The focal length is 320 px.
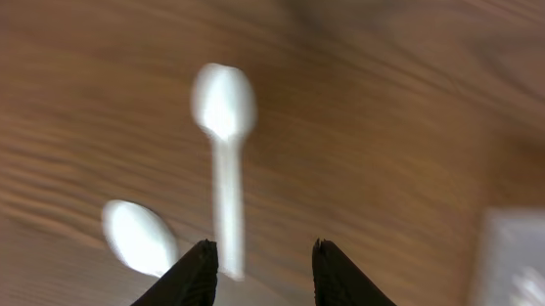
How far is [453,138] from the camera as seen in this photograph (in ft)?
0.920

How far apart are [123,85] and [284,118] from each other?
0.444 feet

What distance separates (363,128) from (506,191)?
0.447 ft

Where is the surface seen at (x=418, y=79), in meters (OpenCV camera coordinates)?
(0.129, -0.065, 0.283)

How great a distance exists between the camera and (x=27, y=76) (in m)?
0.248

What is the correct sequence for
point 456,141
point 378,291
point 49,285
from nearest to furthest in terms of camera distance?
point 378,291 → point 49,285 → point 456,141

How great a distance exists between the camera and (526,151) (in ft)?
0.940

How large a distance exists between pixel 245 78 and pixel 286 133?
2.28 inches

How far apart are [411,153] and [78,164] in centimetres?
27.4

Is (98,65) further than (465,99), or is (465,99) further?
(465,99)

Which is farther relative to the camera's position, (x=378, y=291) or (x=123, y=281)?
(x=123, y=281)

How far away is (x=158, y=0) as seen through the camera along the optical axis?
266 mm

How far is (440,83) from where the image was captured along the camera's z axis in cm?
28.5

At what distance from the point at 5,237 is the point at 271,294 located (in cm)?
20.8

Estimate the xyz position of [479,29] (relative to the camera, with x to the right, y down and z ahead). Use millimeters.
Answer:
(191, -114, 295)

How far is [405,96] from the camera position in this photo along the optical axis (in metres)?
0.280

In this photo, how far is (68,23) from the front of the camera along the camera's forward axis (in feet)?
0.840

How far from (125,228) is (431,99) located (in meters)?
0.278

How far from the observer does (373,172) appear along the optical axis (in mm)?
270

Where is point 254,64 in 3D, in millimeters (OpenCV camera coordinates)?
(-15, -76, 269)

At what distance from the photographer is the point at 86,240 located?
0.240 metres

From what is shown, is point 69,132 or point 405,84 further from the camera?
point 405,84

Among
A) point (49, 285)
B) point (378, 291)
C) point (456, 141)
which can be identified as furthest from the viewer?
point (456, 141)
